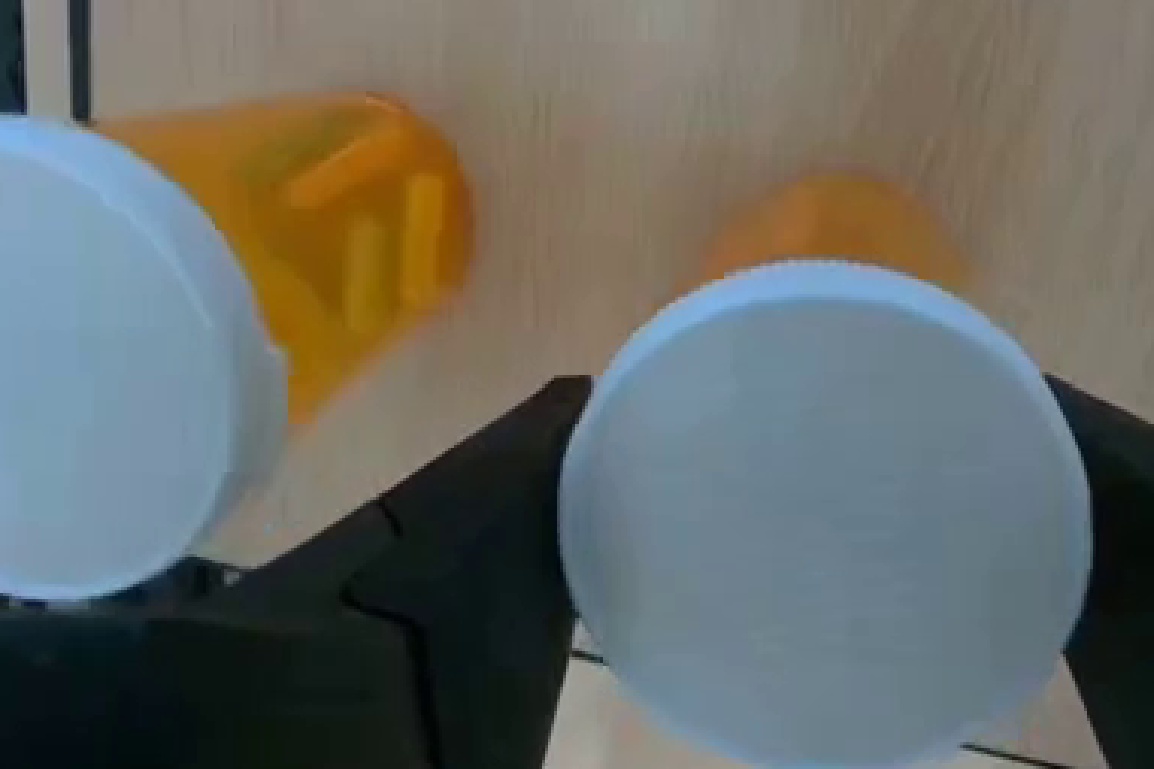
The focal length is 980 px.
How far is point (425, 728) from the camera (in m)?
0.061
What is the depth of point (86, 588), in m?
0.087
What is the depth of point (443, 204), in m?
0.141
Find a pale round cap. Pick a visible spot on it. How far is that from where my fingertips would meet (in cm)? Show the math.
Where the fingertips would meet: at (799, 423), depth: about 11.0 cm
Pale round cap: at (825, 488), depth: about 8.2 cm
Ahead = object depth - fingertip depth = 8.2 - 11.0 = -2.8 cm
Right of the fingertips: about 0.0 cm
Down from the fingertips: about 0.1 cm
Total distance = sqrt(ahead^2 + right^2 + down^2) = sqrt((-2.8)^2 + 0.0^2 + 0.1^2) = 2.8 cm
